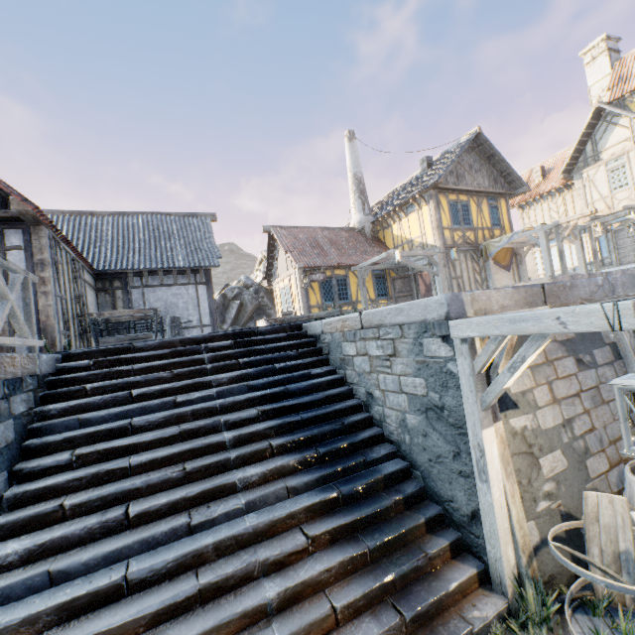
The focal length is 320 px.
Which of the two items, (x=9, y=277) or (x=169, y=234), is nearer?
(x=9, y=277)

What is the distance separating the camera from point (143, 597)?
2.85 meters

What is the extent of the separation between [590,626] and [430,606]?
145cm

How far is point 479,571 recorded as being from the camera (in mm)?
3367

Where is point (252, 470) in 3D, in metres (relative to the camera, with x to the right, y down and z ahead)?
(-0.81, 1.92, 3.97)

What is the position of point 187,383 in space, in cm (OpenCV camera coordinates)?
(-210, 106, 510)

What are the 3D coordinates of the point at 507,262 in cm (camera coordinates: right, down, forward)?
(1030, -299, 1722)

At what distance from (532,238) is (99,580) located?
57.3 ft

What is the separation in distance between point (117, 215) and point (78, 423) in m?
12.2

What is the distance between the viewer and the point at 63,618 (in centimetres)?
270

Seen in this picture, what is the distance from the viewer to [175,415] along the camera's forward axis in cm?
454

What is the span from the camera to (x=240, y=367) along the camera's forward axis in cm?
572

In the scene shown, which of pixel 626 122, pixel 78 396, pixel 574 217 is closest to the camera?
pixel 78 396

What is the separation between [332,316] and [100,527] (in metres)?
4.92

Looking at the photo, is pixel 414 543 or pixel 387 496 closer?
pixel 414 543

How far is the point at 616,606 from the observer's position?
309 centimetres

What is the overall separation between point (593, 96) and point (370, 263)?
18548mm

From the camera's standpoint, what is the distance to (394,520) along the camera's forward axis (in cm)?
375

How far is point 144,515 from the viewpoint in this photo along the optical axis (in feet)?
11.3

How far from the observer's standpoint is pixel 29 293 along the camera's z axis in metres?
4.38

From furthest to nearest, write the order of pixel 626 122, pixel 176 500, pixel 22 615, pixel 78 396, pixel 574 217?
pixel 626 122
pixel 574 217
pixel 78 396
pixel 176 500
pixel 22 615

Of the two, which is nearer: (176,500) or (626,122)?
(176,500)

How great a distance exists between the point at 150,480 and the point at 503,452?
3948mm
